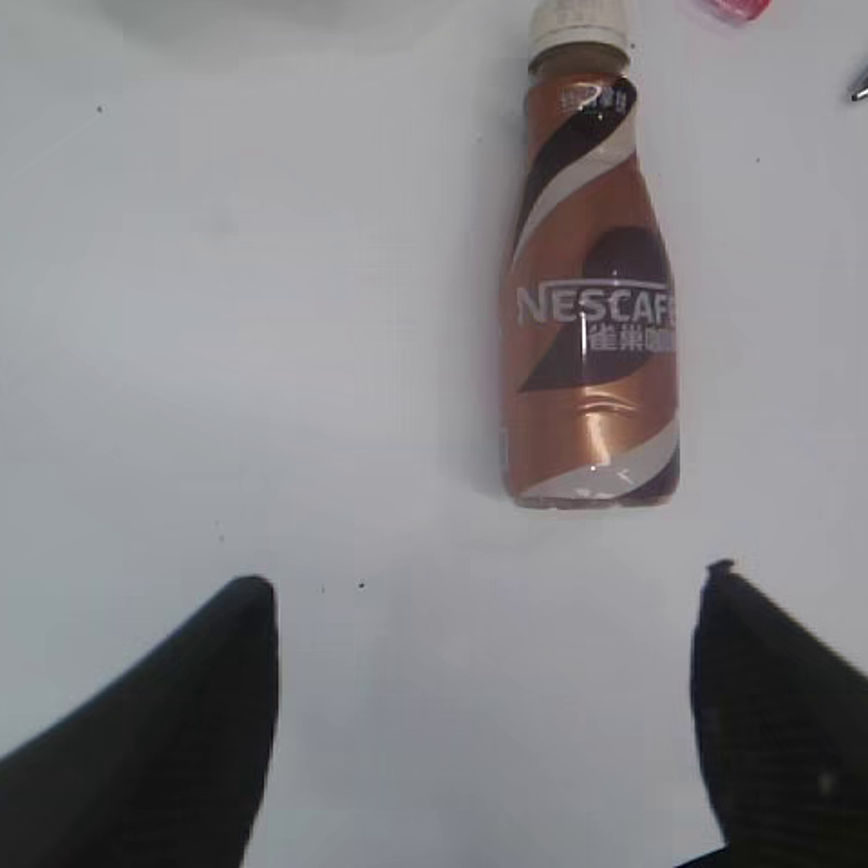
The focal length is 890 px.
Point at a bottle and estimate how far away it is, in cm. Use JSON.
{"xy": [588, 293], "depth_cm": 26.6}
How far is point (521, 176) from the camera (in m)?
0.319
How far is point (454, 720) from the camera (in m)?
0.310
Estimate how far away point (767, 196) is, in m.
0.338
